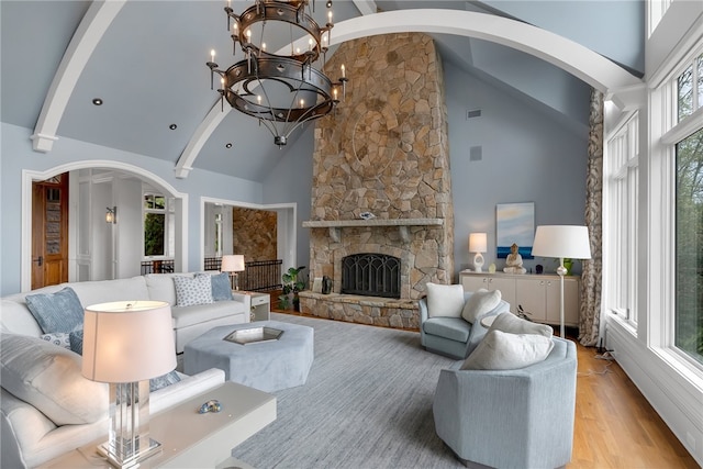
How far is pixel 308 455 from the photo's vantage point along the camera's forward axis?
7.70 feet

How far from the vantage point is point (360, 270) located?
6695 mm

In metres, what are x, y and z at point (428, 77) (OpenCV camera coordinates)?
(1.34, -2.71, 6.02)

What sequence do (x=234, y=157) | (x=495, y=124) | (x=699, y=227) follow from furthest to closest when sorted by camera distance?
(x=234, y=157) → (x=495, y=124) → (x=699, y=227)

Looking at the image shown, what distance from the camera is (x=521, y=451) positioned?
2.07 metres

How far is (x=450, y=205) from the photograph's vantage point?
20.7 feet

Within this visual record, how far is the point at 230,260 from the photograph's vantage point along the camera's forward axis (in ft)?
18.1

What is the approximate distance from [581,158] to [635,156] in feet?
5.91

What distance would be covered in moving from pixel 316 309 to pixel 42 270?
5.65 metres

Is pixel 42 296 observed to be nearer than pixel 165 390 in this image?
No

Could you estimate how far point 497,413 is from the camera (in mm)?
2102

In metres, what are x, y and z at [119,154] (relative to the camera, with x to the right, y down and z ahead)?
(-3.73, -1.29, 5.60)

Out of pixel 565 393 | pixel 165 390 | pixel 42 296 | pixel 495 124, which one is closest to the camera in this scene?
pixel 165 390

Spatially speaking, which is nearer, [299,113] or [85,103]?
[299,113]

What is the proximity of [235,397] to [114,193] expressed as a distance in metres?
7.36

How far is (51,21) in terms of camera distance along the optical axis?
382cm

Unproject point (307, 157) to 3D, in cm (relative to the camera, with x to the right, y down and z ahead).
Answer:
(-103, -177, 804)

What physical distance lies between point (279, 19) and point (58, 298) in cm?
328

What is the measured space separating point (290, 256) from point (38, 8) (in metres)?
5.97

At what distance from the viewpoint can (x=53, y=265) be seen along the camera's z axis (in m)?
7.36

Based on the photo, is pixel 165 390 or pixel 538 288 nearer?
pixel 165 390

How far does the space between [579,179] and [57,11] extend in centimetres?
719

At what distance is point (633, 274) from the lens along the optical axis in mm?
3959
